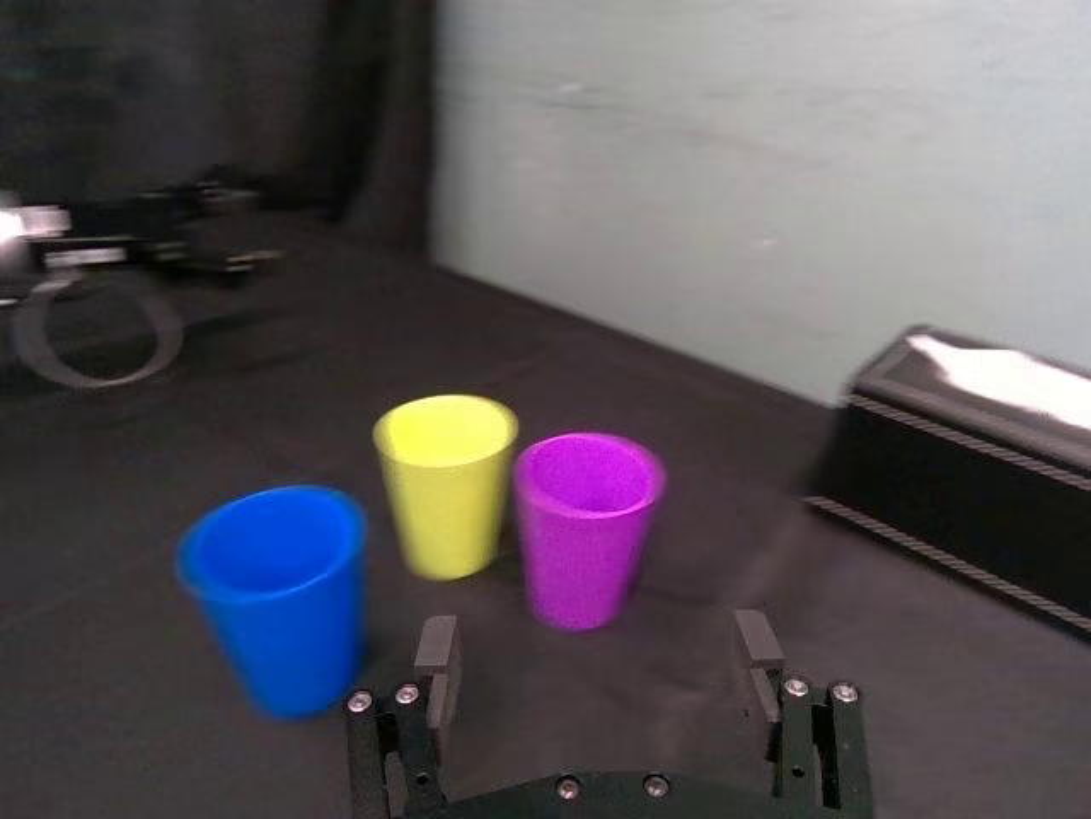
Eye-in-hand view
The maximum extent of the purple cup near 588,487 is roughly 98mm.
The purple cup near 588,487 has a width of 60mm.
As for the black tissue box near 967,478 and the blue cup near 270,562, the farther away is the black tissue box.
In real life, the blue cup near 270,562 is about 93mm long.
